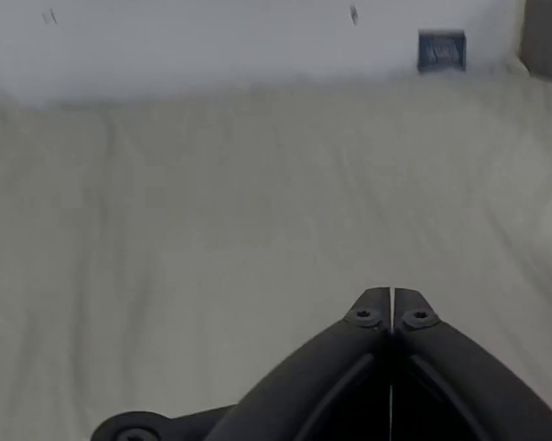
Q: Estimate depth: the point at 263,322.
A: 41.1 cm
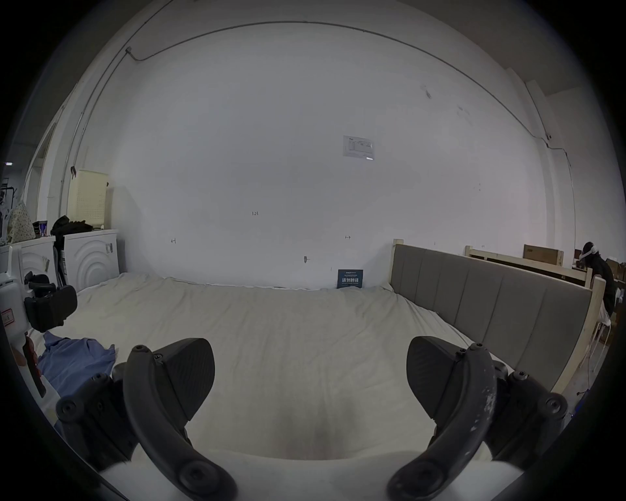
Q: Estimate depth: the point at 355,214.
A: 119.8 cm
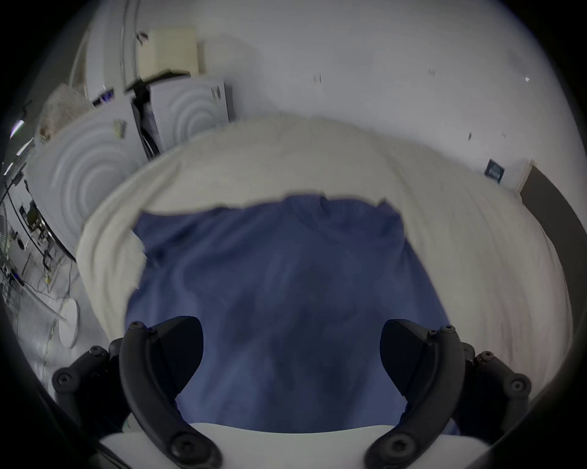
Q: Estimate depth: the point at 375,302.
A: 17.5 cm
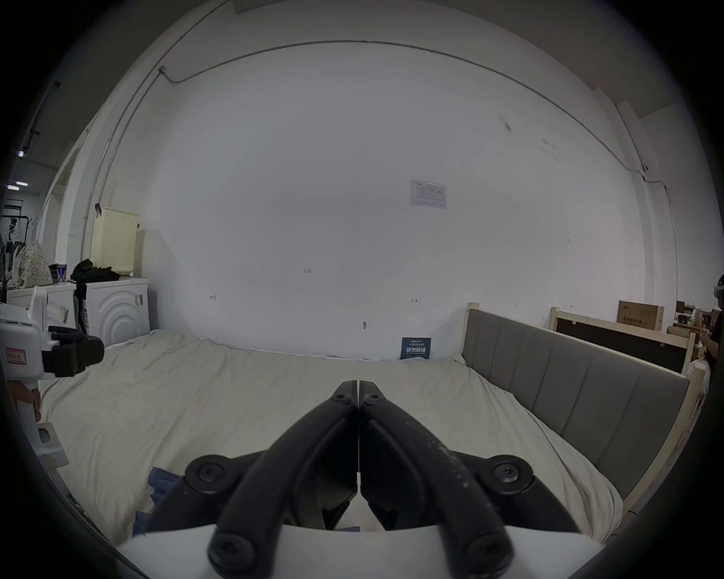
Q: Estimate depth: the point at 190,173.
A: 108.7 cm
